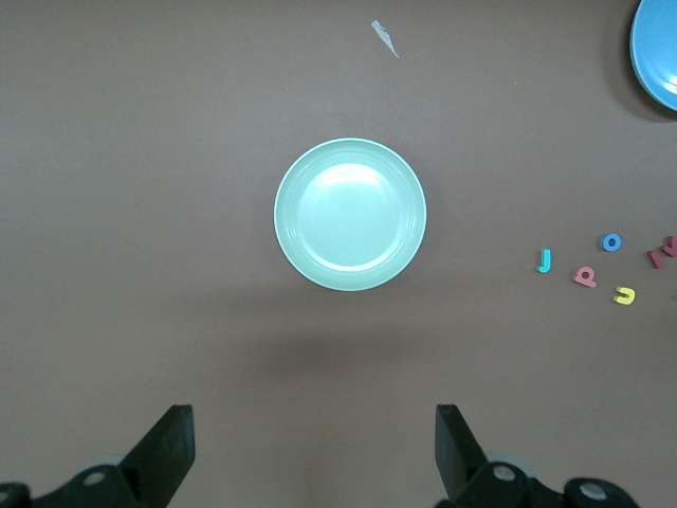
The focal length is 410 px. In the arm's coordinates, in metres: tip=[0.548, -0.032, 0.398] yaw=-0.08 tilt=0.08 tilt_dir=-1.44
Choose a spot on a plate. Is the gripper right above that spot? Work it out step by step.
Plate: pixel (351, 200)
Where the gripper would land: (329, 255)
Offset right in the image ≈ 0.032 m
Offset up in the image ≈ 0.073 m
Image right, in the arm's axes = (cos(yaw), sin(yaw)) = (cos(-0.08), sin(-0.08)) = (0.997, -0.080)
Image up, in the arm's axes = (-sin(yaw), cos(yaw)) = (0.080, 0.997)
Move = offset right · image right + offset up · image up = 0.032 · (0.997, -0.080) + 0.073 · (0.080, 0.997) = (0.038, 0.070) m
Target = tip + move = (0.548, -0.032) + (0.038, 0.070) = (0.586, 0.038) m
Distance to move = √(0.038² + 0.070²) = 0.080 m
Lined up (within 0.02 m)? 0.080 ≥ 0.02, so no
